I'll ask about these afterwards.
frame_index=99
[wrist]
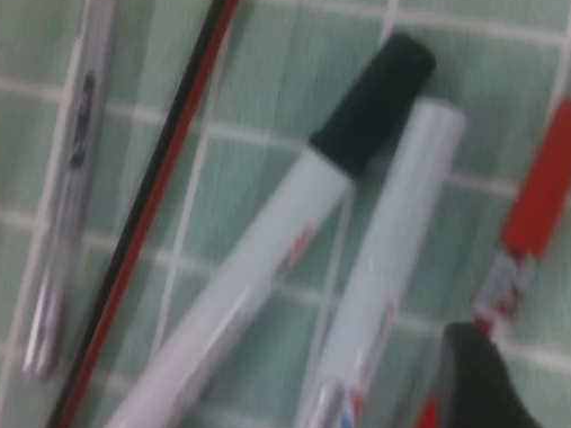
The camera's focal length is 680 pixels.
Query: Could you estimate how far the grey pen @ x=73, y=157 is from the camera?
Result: 8.5 in
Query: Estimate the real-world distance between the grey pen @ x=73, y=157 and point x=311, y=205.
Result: 3.2 in
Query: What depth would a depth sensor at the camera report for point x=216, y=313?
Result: 7.3 in
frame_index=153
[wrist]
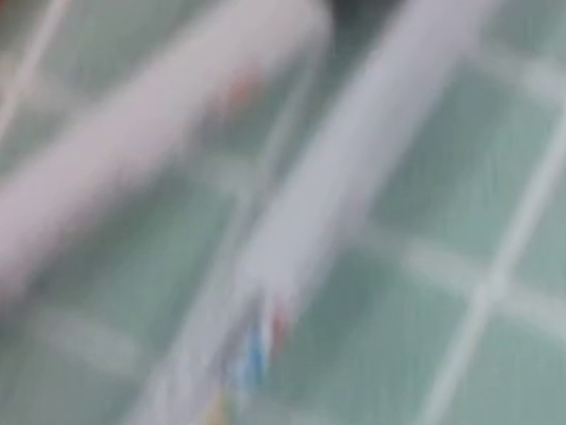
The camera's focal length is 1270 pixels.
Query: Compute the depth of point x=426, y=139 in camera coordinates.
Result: 9.4 in
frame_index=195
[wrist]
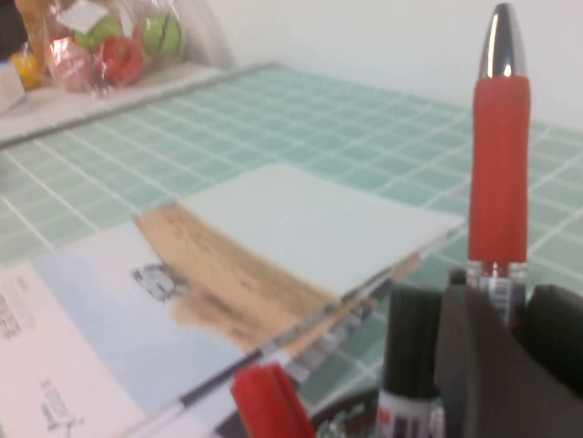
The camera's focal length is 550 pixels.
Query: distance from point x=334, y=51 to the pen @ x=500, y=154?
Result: 27.6 in
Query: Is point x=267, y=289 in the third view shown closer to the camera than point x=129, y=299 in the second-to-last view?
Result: no
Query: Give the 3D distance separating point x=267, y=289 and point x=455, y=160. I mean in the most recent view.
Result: 10.0 in
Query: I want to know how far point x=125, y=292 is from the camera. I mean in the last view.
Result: 15.5 in
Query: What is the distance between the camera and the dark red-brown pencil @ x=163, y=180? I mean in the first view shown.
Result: 8.3 in
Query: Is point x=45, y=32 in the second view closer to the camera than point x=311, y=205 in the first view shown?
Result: no
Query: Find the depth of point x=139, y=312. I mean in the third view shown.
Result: 14.6 in
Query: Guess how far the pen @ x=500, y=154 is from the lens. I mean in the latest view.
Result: 4.6 in
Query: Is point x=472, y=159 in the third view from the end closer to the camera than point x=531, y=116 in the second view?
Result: yes
